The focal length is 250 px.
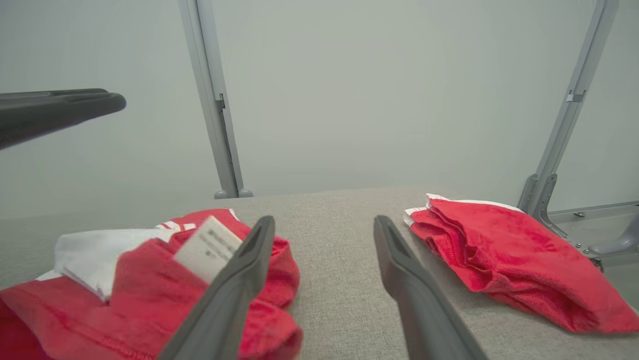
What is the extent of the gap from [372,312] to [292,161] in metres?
0.57

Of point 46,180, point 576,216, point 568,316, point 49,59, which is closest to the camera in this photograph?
point 568,316

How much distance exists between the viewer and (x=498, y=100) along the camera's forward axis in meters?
0.69

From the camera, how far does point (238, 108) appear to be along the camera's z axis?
0.63m

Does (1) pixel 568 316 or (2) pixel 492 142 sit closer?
(1) pixel 568 316

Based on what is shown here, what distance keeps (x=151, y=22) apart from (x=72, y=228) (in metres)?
0.48

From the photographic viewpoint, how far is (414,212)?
0.30 metres

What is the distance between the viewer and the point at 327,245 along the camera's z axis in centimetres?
28.0

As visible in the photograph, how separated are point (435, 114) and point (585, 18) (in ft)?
1.53

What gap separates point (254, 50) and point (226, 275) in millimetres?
640

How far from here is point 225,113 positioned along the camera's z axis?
637 millimetres

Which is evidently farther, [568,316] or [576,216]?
[576,216]

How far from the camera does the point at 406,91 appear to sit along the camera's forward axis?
0.66 meters

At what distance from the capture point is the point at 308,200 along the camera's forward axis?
400 mm

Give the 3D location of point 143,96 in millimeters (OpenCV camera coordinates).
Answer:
(-430, -253, 597)

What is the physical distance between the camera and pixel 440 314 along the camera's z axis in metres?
0.06

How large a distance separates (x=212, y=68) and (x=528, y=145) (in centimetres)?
95.3

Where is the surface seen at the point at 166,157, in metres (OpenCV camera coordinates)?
(-0.415, -0.116, 0.673)

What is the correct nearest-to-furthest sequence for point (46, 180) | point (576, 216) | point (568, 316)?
point (568, 316)
point (46, 180)
point (576, 216)

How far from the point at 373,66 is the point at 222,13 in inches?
14.53

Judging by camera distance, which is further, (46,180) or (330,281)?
(46,180)

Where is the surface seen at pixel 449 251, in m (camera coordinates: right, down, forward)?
(0.118, 0.046, 0.223)

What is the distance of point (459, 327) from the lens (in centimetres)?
6.0
